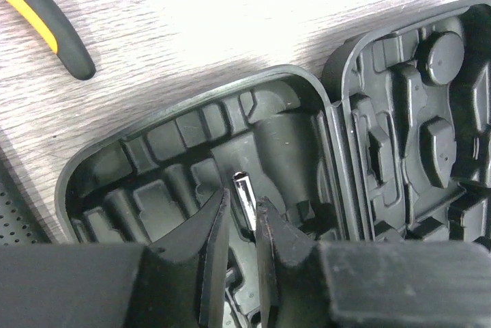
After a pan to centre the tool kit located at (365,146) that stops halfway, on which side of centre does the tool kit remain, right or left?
Right
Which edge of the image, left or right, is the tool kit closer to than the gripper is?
Right
